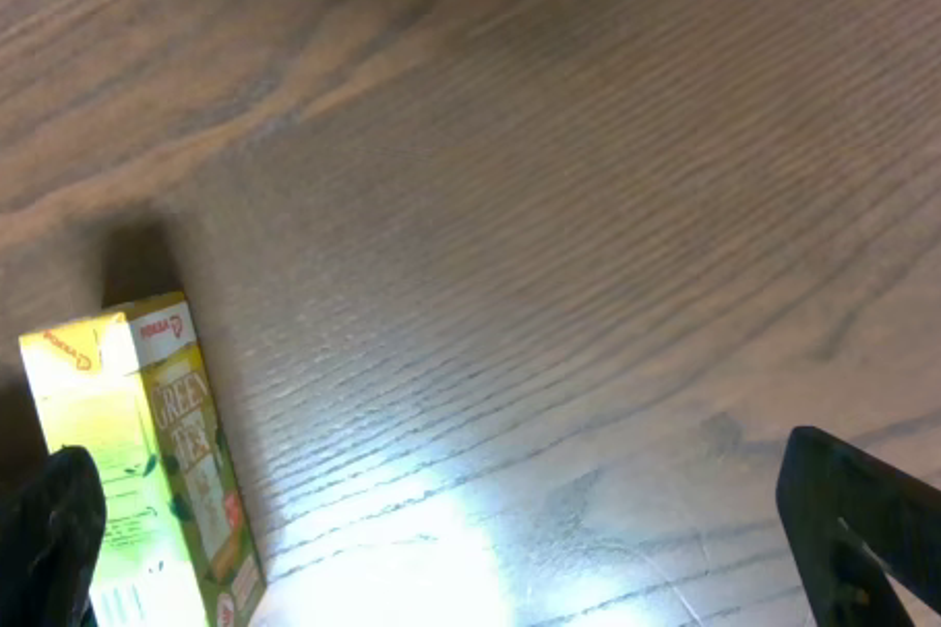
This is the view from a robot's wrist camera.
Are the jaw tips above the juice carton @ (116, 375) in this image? no
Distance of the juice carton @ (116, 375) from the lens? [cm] 22.2
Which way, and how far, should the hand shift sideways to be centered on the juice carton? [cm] left 10.3
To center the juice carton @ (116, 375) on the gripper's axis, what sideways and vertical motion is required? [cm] left 10.3, down 5.8
